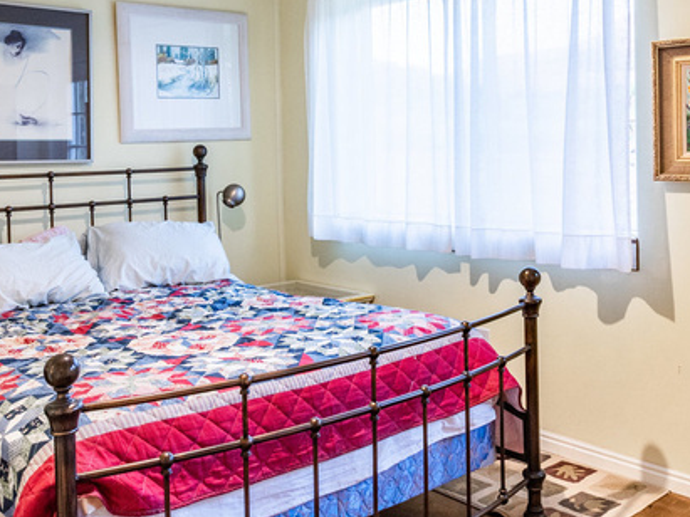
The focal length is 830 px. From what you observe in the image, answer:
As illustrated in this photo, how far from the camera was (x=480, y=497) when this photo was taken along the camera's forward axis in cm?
330

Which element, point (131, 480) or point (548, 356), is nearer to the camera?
point (131, 480)

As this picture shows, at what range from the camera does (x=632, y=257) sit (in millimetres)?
3256

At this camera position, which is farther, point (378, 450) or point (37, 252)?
point (37, 252)

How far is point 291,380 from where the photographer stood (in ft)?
8.10

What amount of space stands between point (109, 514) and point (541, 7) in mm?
2534

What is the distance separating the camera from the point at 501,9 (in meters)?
3.57

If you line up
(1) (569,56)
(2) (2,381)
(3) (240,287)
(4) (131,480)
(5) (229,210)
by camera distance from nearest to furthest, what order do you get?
(4) (131,480), (2) (2,381), (1) (569,56), (3) (240,287), (5) (229,210)

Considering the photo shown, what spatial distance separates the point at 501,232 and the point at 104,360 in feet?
5.99

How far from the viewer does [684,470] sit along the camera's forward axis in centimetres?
325

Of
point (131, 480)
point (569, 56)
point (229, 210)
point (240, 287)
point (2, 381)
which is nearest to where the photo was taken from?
point (131, 480)

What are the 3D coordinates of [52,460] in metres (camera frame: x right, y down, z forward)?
(-0.68, 0.46, 2.03)

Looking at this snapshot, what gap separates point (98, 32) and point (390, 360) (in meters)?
2.55

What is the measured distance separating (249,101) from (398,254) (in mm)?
1329

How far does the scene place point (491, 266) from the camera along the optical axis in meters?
3.88

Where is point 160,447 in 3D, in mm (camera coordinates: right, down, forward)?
(-462, 466, 2180)

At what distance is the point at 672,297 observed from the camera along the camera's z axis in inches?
126

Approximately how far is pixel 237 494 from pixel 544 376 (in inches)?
72.8

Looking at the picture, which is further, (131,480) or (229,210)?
(229,210)

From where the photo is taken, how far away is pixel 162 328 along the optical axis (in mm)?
3161

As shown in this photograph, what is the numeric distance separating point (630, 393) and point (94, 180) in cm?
276

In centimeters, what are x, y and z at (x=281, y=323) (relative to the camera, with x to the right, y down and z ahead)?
(-24, 23, 317)

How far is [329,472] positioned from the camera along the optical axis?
8.30ft
